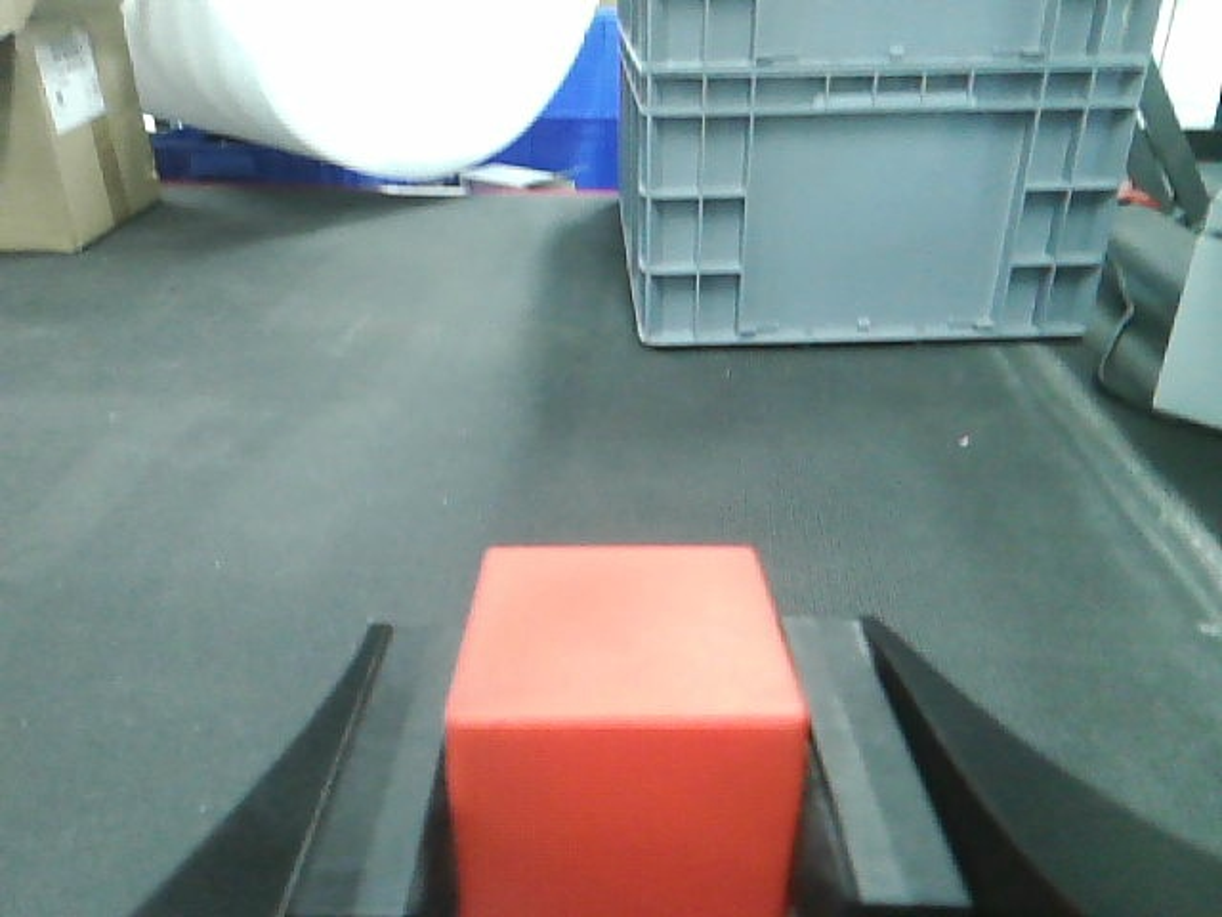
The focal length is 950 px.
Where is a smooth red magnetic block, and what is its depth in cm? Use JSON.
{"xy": [631, 726], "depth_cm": 8.8}
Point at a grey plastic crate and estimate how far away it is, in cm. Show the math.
Location: (936, 201)
Edges: (875, 341), (883, 68)
Apparent size = √((883 - 875)² + (341 - 68)²) = 273 px
True size ≈ 22.8 cm
Distance = focal length · true size / apparent size = 950 · 22.8 / 273 = 79.3 cm
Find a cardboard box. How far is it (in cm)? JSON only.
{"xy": [79, 170], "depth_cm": 115.9}
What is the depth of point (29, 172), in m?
1.110
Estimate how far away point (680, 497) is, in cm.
63.6
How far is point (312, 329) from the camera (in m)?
0.908
